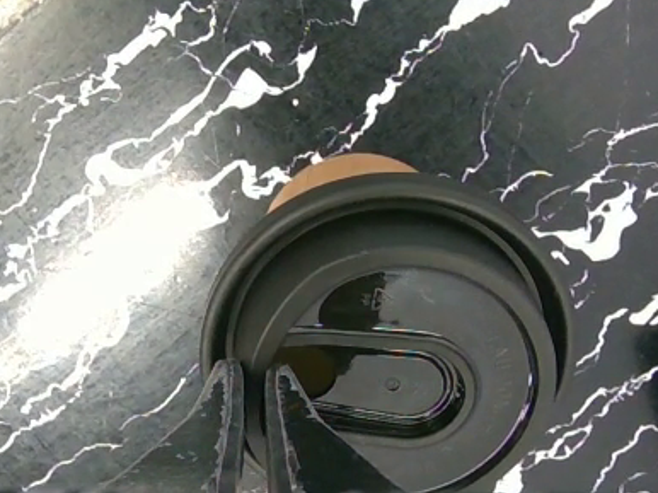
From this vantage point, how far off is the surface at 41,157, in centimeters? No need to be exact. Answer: about 30 cm
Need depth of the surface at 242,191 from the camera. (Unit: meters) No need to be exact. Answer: about 0.32 m
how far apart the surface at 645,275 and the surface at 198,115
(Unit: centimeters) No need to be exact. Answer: about 24 cm
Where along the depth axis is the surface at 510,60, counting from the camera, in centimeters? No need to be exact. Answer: about 33 cm
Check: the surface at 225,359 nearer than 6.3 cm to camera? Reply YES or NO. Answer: NO
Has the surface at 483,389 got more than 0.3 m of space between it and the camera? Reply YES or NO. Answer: NO
